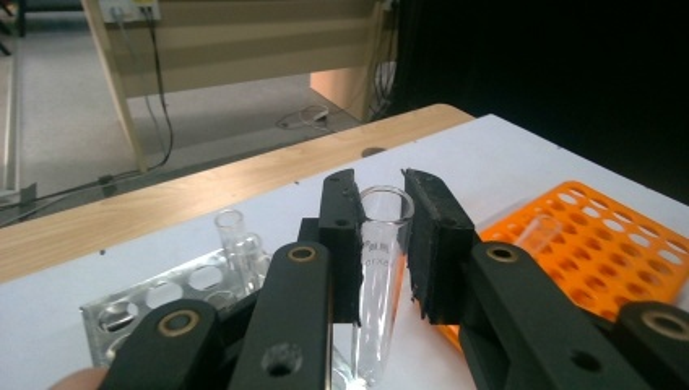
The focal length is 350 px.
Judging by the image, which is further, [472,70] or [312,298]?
[472,70]

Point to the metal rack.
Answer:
[155, 306]

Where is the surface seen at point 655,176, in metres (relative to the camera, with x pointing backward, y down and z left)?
(-0.947, -0.049, -0.849)

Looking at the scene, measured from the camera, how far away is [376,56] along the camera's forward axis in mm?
1831

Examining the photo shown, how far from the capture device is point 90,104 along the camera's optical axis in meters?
2.044

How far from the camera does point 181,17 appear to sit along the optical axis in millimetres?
1299

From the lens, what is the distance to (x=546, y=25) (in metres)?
1.090

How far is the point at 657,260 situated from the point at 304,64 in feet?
5.405

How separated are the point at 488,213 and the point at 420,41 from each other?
47.05 inches

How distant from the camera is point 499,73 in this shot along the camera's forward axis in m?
1.268

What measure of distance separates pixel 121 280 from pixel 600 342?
32.4 cm

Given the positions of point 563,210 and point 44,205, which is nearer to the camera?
point 563,210

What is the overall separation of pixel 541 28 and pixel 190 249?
124.2 centimetres

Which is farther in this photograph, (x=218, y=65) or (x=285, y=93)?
(x=285, y=93)

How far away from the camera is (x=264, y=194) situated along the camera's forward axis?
15.38 inches

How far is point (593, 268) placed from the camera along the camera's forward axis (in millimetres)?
276

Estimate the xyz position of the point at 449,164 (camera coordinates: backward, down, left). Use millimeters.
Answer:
(-473, -39, -143)

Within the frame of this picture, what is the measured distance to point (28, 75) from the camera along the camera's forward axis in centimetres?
230.9
